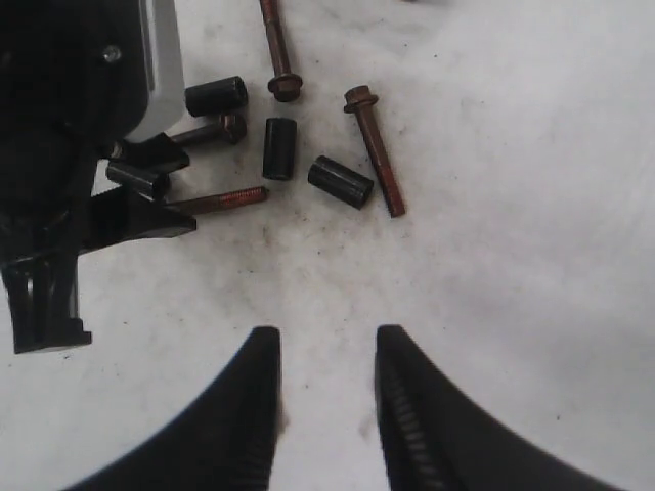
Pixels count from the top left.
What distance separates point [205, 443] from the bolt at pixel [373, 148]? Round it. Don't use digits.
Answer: Twenty-two centimetres.
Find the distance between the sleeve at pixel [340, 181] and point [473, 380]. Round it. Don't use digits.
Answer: Thirteen centimetres.
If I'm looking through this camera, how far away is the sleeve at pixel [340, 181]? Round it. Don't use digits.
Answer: Twenty-eight centimetres.
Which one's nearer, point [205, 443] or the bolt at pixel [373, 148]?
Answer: Point [205, 443].
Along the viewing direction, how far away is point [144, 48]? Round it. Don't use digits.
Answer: Fifteen centimetres.
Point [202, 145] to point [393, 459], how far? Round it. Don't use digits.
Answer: Twenty-five centimetres.
